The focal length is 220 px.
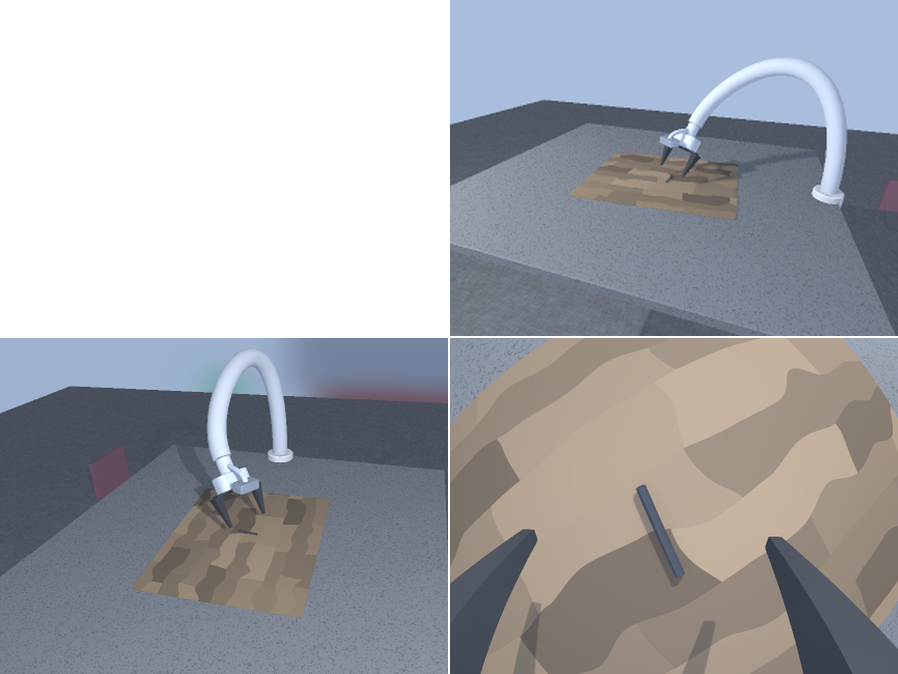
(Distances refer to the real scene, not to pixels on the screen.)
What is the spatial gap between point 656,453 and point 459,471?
169mm

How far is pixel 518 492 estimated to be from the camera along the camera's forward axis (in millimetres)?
125

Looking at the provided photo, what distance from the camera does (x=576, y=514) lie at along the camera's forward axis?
12.6 cm

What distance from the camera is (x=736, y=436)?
134 mm

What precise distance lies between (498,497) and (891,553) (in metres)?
0.33

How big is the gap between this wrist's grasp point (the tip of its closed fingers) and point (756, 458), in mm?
89

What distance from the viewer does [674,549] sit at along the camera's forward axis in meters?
0.13

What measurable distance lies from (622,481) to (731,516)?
6.8cm

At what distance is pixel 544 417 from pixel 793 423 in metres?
0.18

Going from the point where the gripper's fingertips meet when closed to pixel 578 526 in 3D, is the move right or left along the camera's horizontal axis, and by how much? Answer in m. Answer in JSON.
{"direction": "left", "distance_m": 0.046}

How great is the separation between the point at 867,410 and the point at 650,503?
222 millimetres

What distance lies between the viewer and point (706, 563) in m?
0.13

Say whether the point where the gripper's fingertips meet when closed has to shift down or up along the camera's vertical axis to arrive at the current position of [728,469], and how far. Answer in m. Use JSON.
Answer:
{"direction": "up", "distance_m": 0.037}

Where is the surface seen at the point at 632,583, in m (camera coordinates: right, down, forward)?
(-0.024, 0.045, 0.124)

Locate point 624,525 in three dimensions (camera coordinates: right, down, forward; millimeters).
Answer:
(-29, 11, 127)

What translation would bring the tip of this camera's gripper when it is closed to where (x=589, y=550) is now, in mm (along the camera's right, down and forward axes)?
(-38, 12, 33)

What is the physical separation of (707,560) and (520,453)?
145mm

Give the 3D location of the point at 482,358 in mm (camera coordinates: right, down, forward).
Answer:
(-201, -155, 135)

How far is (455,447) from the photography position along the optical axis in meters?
0.12

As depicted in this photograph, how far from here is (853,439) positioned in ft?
0.46

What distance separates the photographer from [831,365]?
14.7cm

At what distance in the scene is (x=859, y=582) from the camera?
13.0 cm
